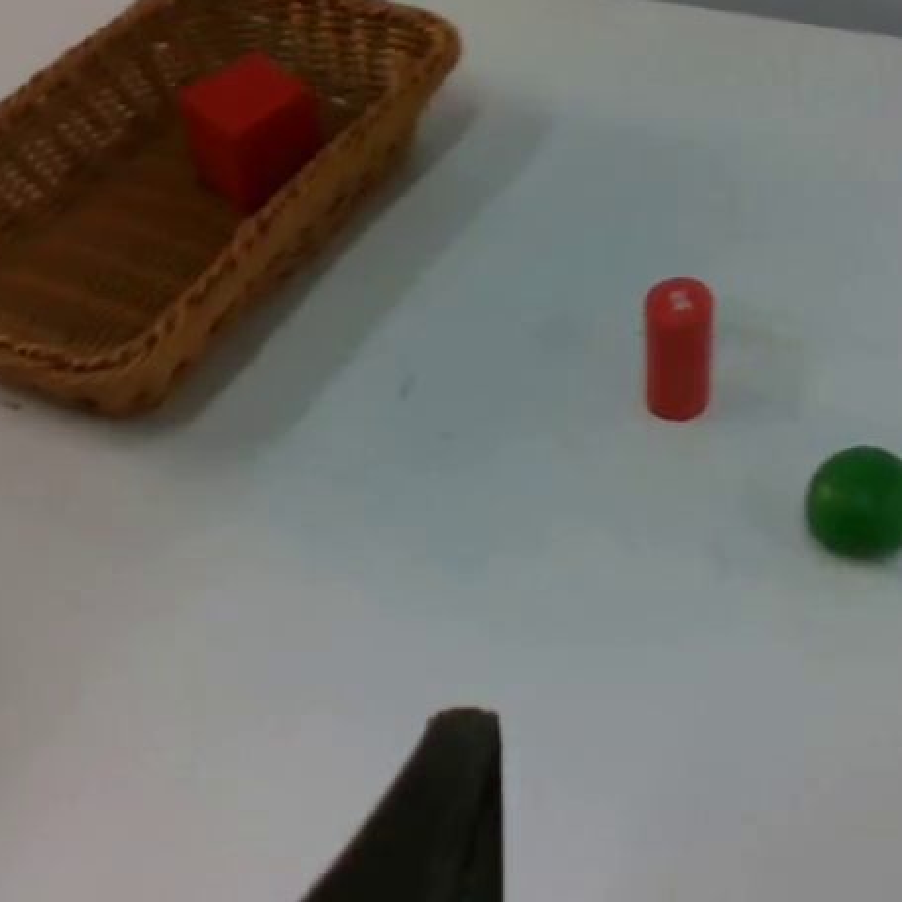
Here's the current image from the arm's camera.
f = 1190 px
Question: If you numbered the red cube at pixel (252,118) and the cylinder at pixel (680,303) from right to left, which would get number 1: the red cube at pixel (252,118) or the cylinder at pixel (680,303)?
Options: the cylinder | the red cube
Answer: the cylinder

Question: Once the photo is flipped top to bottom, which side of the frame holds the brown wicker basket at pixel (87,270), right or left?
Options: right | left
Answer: left

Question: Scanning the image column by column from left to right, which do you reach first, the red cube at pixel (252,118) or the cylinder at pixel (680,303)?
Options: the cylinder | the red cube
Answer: the red cube

